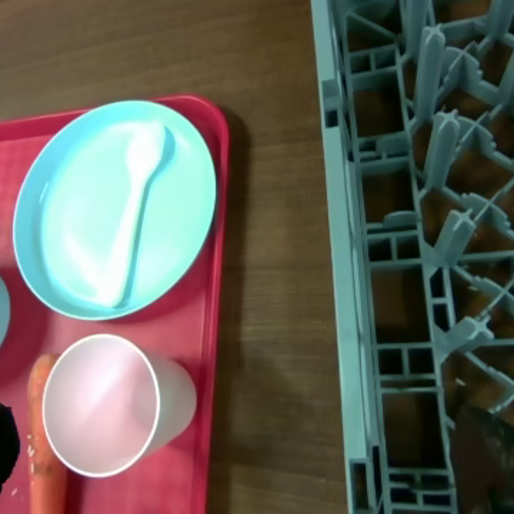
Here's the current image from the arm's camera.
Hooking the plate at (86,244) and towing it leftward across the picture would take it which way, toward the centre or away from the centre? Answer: away from the centre
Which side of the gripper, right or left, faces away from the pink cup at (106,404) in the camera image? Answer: right
